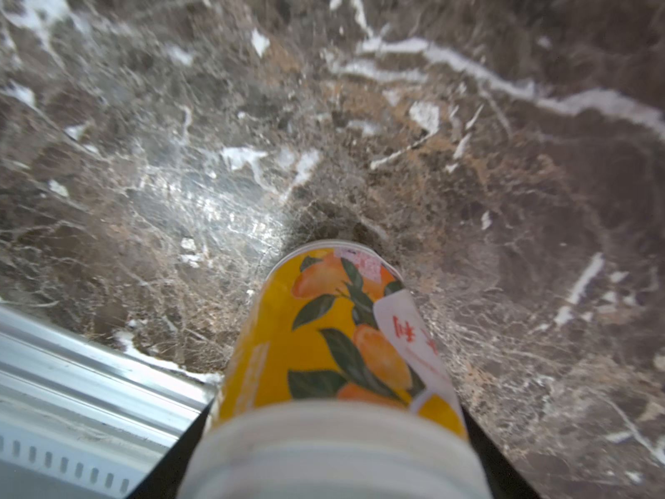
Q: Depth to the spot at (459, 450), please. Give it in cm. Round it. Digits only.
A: 6
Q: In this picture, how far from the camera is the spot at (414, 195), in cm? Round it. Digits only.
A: 13
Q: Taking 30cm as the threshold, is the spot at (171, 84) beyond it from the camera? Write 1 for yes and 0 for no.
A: 0
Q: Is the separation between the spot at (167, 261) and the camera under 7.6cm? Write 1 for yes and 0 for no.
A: 0
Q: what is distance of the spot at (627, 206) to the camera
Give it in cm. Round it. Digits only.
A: 13
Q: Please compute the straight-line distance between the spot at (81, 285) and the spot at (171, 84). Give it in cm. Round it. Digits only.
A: 11
